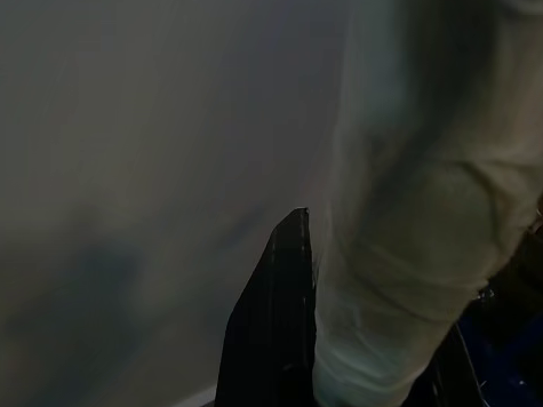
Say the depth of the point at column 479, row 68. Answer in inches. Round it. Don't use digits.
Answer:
Two inches
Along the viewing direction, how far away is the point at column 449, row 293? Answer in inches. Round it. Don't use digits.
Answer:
Two inches
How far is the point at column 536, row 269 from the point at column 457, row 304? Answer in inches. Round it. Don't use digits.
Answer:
Forty-five inches
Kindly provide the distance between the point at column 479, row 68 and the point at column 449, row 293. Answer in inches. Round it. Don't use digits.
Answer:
One inch
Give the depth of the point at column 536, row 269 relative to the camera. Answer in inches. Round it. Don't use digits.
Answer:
Forty-one inches
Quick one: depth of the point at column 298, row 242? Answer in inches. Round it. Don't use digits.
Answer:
Three inches
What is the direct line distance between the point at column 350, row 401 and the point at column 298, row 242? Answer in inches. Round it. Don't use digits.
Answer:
One inch
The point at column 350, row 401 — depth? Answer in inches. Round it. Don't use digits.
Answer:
Three inches
